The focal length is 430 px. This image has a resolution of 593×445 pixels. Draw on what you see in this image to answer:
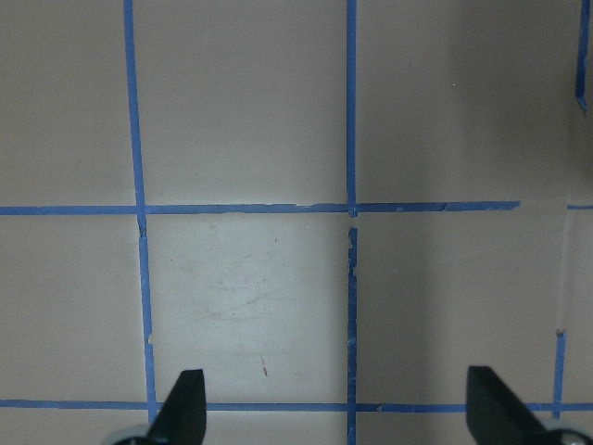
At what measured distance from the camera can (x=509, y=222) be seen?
0.477 m

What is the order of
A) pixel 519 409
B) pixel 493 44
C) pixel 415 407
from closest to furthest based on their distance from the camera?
pixel 519 409 → pixel 493 44 → pixel 415 407

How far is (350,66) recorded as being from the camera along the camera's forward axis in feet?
1.510

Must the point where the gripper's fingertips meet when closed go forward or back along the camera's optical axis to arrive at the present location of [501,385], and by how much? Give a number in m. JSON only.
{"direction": "back", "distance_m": 0.032}

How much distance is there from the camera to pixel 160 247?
0.493 meters

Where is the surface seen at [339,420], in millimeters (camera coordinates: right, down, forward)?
(49, 235, 514)

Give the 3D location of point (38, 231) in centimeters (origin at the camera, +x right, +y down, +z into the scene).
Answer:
(-30.0, 0.8, 49.4)

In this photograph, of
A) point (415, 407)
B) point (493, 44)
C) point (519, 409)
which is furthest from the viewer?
point (415, 407)

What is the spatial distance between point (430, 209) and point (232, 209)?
22.2 centimetres

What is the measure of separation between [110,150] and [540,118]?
0.471 metres

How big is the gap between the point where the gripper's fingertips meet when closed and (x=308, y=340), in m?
0.351

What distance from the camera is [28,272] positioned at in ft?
1.643

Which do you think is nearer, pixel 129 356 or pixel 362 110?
pixel 362 110

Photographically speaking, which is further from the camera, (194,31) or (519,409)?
(194,31)

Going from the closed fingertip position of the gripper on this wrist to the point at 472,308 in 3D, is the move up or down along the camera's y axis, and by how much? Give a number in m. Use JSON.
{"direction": "down", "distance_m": 0.039}

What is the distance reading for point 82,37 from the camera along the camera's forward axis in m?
0.464

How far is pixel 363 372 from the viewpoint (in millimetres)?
506

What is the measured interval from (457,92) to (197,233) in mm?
324

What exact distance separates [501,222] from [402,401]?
238 mm

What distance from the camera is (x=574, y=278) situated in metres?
0.483

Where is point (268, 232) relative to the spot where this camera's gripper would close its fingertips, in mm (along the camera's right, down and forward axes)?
(-47, -48, 326)

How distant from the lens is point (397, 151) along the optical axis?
47.1cm

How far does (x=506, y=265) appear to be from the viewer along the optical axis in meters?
0.484

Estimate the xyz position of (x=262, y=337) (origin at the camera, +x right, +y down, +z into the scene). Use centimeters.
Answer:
(-4.2, 13.3, 50.3)

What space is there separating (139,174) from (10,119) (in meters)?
0.156

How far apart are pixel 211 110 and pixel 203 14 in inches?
3.95

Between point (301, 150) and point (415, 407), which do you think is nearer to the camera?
point (301, 150)
